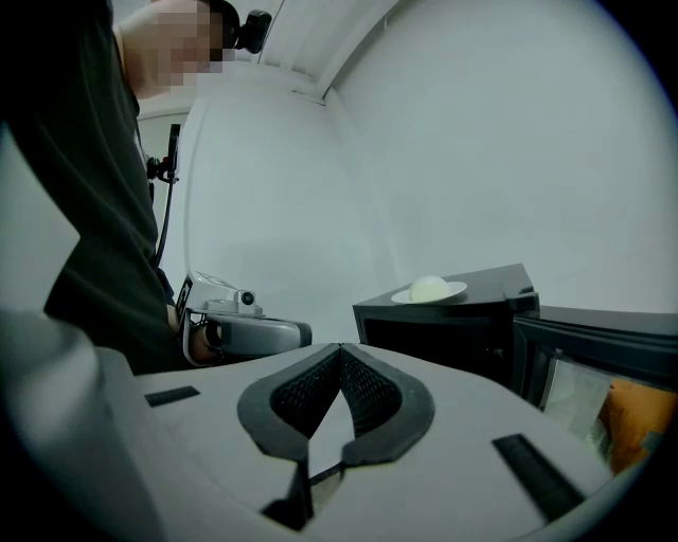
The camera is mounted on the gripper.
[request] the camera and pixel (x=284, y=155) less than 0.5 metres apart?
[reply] no
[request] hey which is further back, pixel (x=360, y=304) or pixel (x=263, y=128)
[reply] pixel (x=263, y=128)
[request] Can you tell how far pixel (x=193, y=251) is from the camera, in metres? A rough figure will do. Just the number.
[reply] 0.50
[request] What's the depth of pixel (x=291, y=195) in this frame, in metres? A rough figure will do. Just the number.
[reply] 0.76
